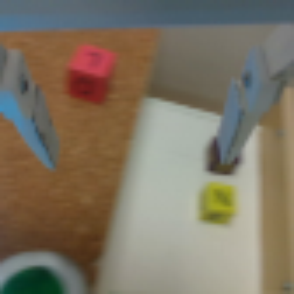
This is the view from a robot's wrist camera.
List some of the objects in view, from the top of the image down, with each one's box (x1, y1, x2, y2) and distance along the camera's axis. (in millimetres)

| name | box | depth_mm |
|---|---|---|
| red cube | [66, 46, 116, 102] | 329 |
| yellow cube | [200, 182, 238, 224] | 439 |

